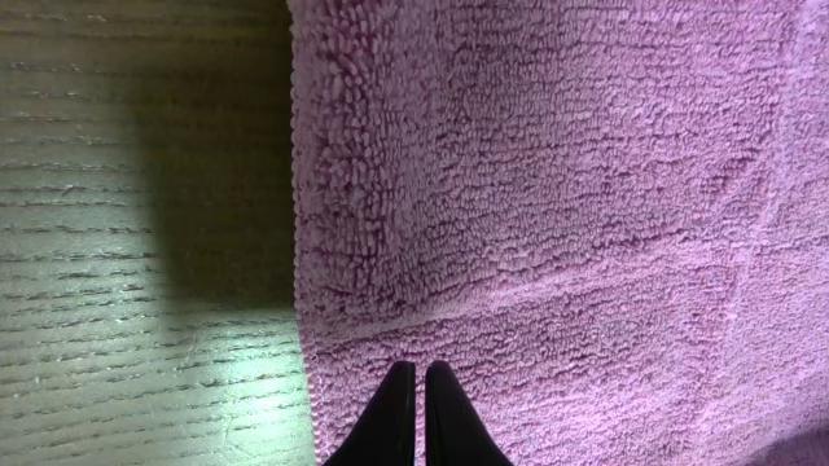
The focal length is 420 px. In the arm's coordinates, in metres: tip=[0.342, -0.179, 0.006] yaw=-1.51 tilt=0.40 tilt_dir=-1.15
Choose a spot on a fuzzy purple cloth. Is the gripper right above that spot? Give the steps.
Fuzzy purple cloth: at (562, 150)
Where the gripper would land: (396, 353)
Error right in the image: about 0.043 m
Error up in the image: about 0.049 m
Image right, in the arm's axes = (cos(yaw), sin(yaw)) = (cos(-1.51), sin(-1.51)) = (0.061, -0.998)
Image up, in the arm's axes = (-sin(yaw), cos(yaw)) = (0.998, 0.061)
Move = error right * image right + error up * image up = 0.043 * (0.061, -0.998) + 0.049 * (0.998, 0.061) = (0.052, -0.040) m
Target = tip + move = (0.342, -0.179) + (0.052, -0.040) = (0.394, -0.219) m
Distance to move = sqrt(0.052^2 + (-0.040)^2) = 0.066 m
Lined up (within 0.02 m)? 0.066 >= 0.02, so no
